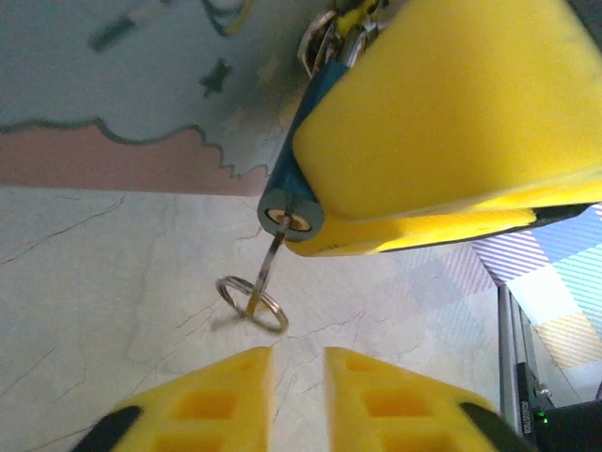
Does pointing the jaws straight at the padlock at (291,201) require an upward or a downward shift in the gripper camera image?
Up
